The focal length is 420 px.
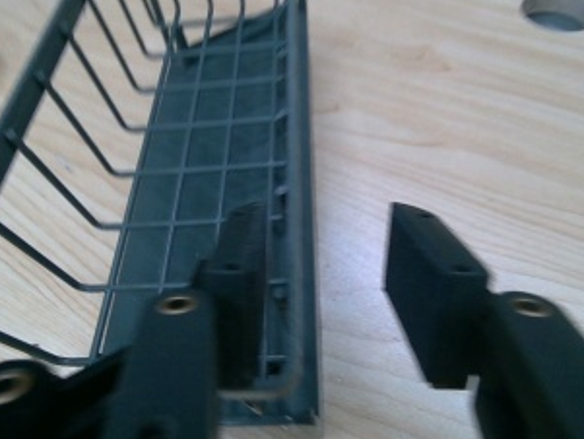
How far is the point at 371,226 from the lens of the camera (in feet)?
0.70

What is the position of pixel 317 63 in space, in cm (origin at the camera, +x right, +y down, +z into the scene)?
(1.7, -10.4, 28.2)

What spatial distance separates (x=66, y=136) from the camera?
26.9 centimetres

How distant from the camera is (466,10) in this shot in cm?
29.3

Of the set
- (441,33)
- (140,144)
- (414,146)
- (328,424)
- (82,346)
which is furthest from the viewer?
(441,33)

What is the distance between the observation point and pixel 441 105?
249 mm

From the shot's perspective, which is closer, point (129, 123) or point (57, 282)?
point (57, 282)

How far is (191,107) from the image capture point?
26.2cm

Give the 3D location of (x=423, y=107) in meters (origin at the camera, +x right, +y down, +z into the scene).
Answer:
(0.078, -0.066, 0.249)

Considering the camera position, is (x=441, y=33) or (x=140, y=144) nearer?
(x=140, y=144)

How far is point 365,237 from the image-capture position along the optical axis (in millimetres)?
210

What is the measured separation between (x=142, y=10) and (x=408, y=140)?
243mm

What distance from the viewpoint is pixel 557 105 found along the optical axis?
239 millimetres

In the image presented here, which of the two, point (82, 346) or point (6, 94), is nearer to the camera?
point (82, 346)

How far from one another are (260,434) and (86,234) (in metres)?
0.14

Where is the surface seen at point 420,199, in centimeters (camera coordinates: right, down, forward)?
(6.6, -1.1, 21.8)

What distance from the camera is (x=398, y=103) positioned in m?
0.25

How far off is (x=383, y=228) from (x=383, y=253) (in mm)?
14

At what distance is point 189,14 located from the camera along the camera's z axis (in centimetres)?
32.8

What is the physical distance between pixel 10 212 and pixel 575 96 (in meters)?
0.33

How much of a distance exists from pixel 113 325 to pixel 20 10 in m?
0.31

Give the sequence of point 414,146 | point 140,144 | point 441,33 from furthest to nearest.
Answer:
1. point 441,33
2. point 140,144
3. point 414,146

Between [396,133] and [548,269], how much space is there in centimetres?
10.5
